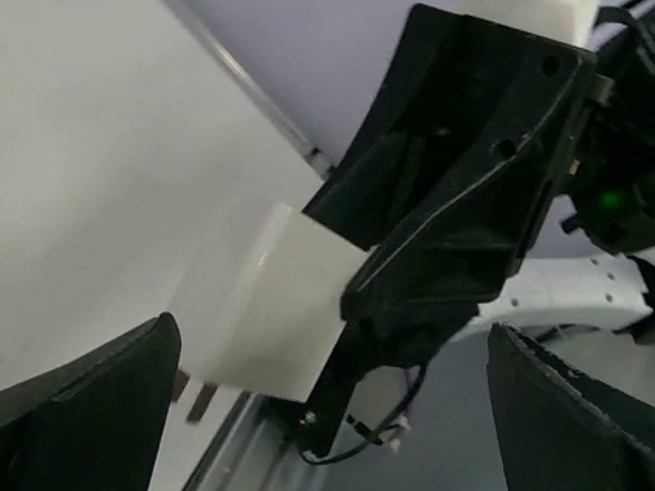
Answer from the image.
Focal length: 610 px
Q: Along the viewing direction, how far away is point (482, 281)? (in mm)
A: 239
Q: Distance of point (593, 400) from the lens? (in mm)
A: 92
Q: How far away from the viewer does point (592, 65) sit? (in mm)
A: 206
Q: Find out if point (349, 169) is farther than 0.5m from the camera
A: no
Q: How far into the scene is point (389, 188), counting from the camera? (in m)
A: 0.243
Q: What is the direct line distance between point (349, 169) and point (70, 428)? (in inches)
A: 6.0
